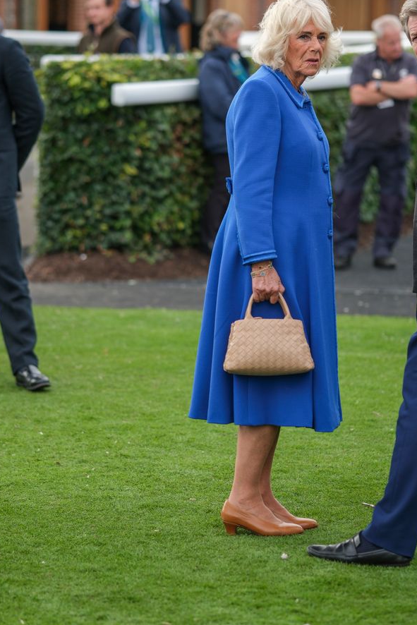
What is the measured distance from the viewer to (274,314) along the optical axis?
4.44 metres

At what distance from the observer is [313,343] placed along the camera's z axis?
4.48 m

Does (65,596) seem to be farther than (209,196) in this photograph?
No

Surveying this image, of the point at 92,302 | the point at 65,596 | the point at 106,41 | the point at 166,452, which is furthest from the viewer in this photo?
the point at 106,41

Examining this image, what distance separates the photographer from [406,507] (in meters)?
4.02

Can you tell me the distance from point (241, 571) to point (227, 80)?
7.45 m

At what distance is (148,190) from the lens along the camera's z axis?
10.8 metres

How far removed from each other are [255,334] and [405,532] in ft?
2.79

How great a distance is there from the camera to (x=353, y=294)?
1018 centimetres

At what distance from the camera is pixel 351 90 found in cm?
1098

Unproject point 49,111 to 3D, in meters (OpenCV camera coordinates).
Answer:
(-1.38, -1.74, 10.67)

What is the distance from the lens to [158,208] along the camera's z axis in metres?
11.0

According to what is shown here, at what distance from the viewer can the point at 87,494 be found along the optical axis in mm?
5072

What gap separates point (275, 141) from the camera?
172 inches

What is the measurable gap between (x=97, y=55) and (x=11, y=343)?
210 inches

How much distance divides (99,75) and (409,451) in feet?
23.4

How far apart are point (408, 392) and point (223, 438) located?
6.80ft

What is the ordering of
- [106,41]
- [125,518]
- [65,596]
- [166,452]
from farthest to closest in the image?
[106,41] > [166,452] > [125,518] > [65,596]

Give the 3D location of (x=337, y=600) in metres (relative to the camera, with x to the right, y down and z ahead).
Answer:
(0.41, 0.91, 3.91)

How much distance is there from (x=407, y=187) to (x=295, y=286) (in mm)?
9371

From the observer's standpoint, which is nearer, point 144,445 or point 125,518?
point 125,518

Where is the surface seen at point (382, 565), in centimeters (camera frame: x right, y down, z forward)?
(59, 85, 418)

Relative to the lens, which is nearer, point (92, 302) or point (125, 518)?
point (125, 518)
